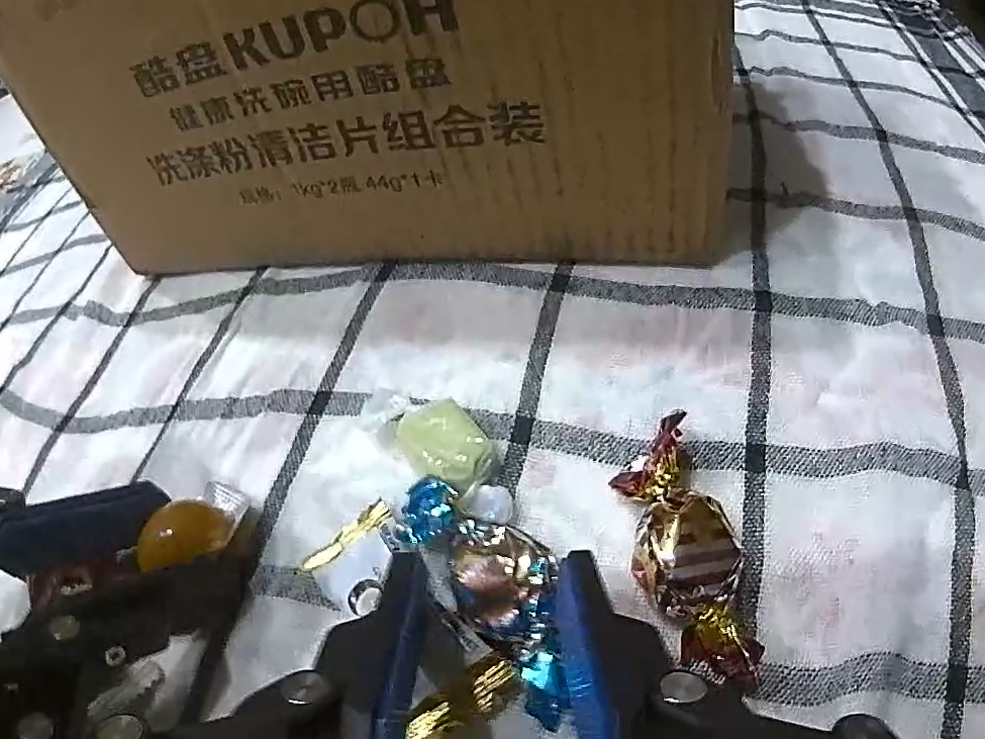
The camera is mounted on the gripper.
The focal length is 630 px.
Pick the pale green candy as your reference: is the checked cloth at (932, 429) to the left or to the right in the frame?
1) right
2) left
1
Can you confirm whether the pale green candy is narrower than 0.03 m?
1) No
2) Yes
2
